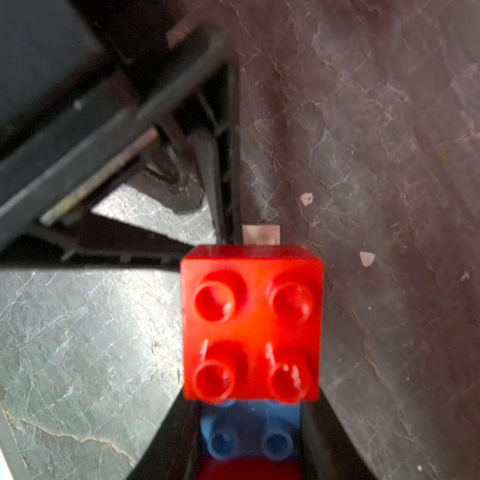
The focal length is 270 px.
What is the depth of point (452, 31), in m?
0.154
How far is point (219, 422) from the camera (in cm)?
7.3
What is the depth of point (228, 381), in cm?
6.0
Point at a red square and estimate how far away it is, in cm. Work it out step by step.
Pixel: (252, 289)
Edges: (183, 324), (321, 324)
Size in the image = 321 - 183 = 138 px
Real size ≈ 3.1 cm
Depth = focal length * real size / size in the image = 270 * 3.1 / 138 = 6.1 cm
